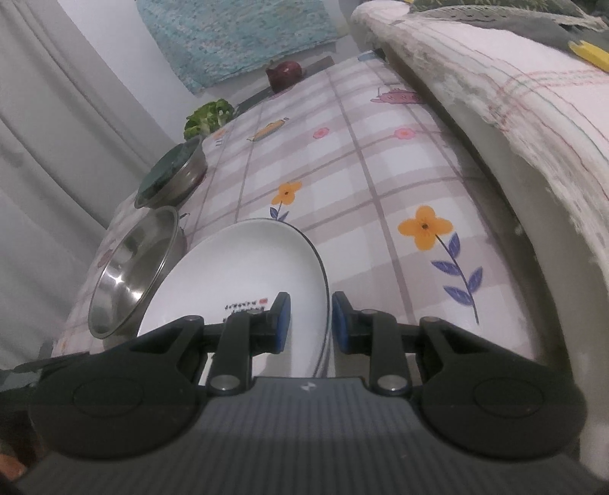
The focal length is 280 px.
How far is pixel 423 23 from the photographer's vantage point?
0.944 ft

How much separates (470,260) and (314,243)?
0.379 feet

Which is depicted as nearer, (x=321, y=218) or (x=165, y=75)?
(x=321, y=218)

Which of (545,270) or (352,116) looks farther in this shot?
(352,116)

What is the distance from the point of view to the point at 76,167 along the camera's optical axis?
3.911 feet

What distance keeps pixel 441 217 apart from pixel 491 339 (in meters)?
0.09

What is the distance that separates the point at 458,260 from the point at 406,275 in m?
0.03

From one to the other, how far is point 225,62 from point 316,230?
6.955 ft

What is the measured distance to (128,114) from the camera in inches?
58.81

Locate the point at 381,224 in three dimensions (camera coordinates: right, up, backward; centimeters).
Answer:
(5.1, 0.7, -19.6)

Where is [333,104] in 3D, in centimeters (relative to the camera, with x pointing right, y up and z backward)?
(3.4, 17.9, -36.5)

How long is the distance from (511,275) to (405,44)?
32.2 cm

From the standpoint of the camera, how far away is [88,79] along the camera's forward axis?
4.053 ft

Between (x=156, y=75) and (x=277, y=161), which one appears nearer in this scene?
(x=277, y=161)

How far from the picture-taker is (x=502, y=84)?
142 millimetres

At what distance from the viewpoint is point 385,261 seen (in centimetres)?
17.6

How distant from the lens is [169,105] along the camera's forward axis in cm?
173.8

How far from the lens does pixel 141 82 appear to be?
1494mm

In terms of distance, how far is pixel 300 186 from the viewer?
276 mm

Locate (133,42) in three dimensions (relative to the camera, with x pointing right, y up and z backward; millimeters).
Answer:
(-1284, 1398, -1420)

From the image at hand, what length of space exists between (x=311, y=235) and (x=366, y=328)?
135 mm

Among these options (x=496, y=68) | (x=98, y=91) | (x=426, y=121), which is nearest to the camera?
(x=496, y=68)

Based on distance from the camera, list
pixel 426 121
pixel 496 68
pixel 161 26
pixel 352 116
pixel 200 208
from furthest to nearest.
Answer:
pixel 161 26
pixel 200 208
pixel 352 116
pixel 426 121
pixel 496 68
